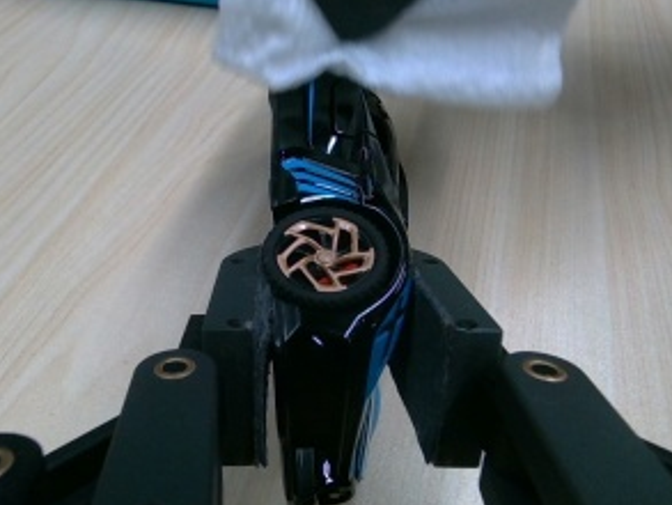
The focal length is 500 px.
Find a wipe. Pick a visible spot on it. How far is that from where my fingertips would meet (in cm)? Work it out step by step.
Where the fingertips would meet: pixel (326, 288), depth ≈ 11.4 cm
Wipe: pixel (469, 49), depth ≈ 11.7 cm
Ahead = object depth − fingertip depth = 11.7 − 11.4 = 0.3 cm
Right of the fingertips ≈ 3.4 cm
Down from the fingertips ≈ -5.6 cm
Distance = √(ahead² + right² + down²) = √(0.3² + 3.4² + (-5.6)²) = 6.6 cm
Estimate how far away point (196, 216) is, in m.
0.181
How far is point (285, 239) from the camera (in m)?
0.078
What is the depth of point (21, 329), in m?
0.154
